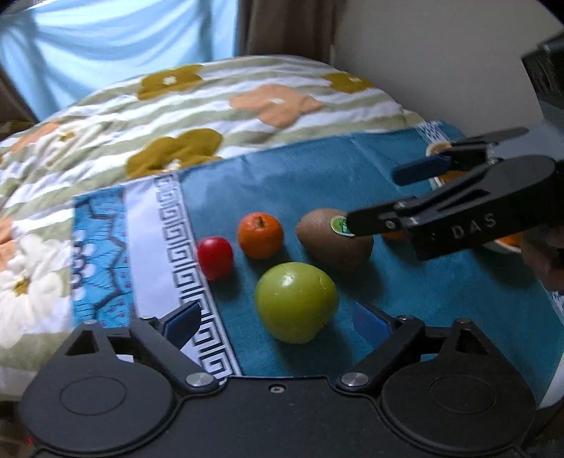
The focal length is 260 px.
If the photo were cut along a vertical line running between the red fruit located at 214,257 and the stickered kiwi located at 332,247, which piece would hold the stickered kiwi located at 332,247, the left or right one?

Right

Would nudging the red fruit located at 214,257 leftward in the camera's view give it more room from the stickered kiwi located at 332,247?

Yes

